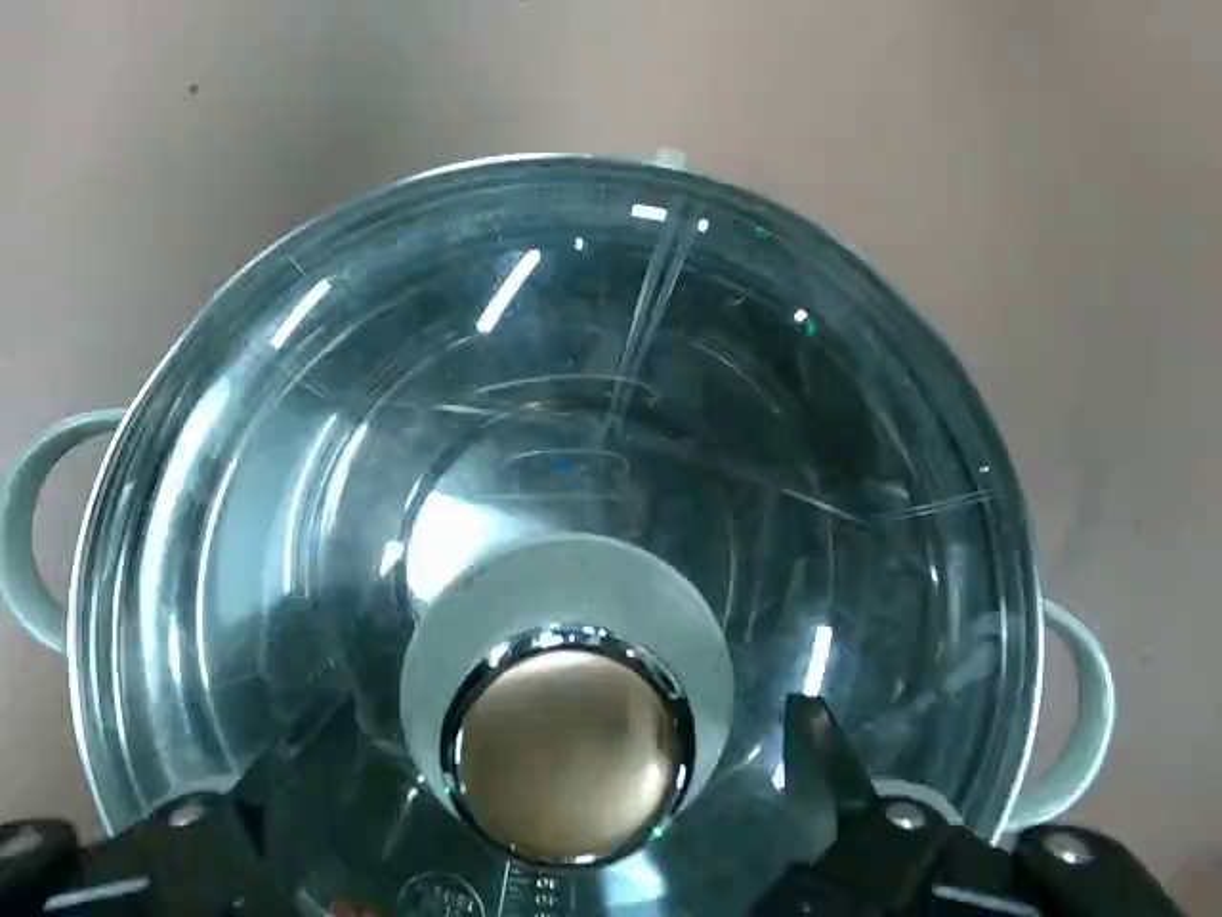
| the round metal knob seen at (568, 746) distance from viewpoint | 12.6 cm |
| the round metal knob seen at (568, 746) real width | 3.8 cm |
